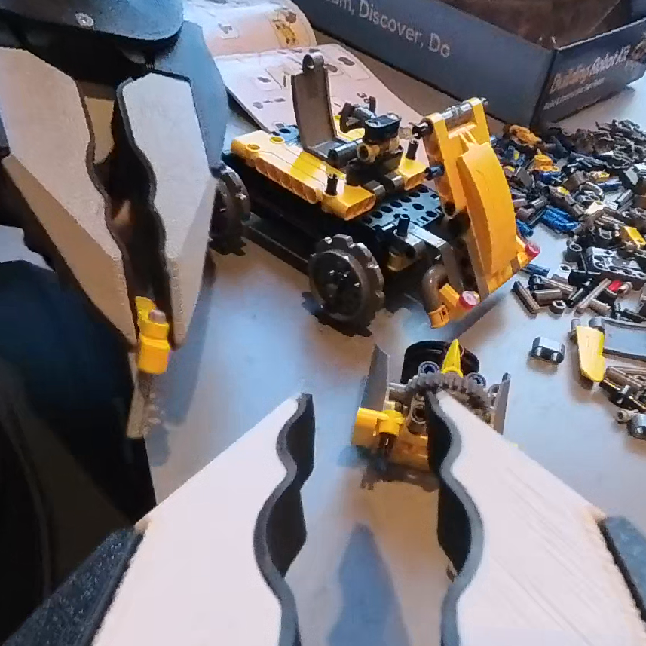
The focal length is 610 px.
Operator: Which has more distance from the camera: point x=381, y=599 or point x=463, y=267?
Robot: point x=463, y=267
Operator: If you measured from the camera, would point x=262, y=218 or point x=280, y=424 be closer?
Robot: point x=280, y=424
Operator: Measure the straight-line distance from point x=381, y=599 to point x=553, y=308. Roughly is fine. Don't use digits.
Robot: twenty centimetres
